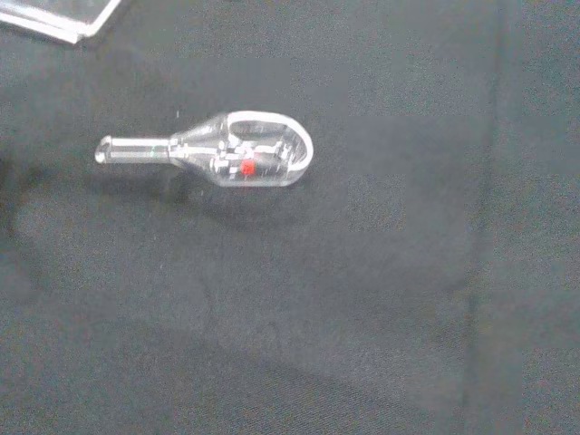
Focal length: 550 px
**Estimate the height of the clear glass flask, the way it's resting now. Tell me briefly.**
The clear glass flask stands 2.9 centimeters high.

